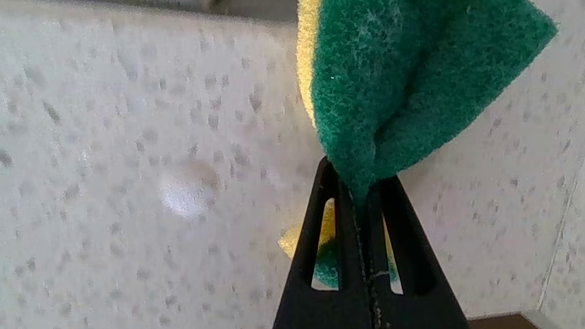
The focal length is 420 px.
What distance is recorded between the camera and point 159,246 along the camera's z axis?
12.3 centimetres

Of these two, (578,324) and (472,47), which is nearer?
(472,47)

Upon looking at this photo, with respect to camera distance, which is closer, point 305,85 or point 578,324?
point 305,85

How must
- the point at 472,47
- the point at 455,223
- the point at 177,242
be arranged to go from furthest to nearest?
the point at 455,223 > the point at 177,242 > the point at 472,47

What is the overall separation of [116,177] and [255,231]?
4.2 cm

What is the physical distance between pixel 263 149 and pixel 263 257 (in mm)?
35

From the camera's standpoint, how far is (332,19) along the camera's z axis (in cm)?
9.3

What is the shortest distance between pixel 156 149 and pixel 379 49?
64 millimetres

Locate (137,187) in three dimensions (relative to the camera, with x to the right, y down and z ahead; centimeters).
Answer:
(-4.3, 0.7, 11.7)

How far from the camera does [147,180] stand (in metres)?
0.118

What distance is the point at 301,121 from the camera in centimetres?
12.5

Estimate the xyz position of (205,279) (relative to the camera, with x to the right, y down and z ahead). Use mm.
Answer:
(-27, 36, 130)

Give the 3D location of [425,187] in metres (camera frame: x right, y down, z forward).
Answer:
(0.046, 0.008, 0.142)

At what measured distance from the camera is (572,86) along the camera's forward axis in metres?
0.148

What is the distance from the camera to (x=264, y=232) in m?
0.131

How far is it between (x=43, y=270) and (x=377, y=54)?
0.345 ft

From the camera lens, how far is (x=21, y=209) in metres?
0.111

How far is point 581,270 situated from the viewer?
6.10 inches

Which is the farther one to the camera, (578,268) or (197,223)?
(578,268)

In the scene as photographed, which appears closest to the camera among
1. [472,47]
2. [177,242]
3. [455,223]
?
[472,47]

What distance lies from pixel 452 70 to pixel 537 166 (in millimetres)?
79

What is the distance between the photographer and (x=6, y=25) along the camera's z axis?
0.102 m
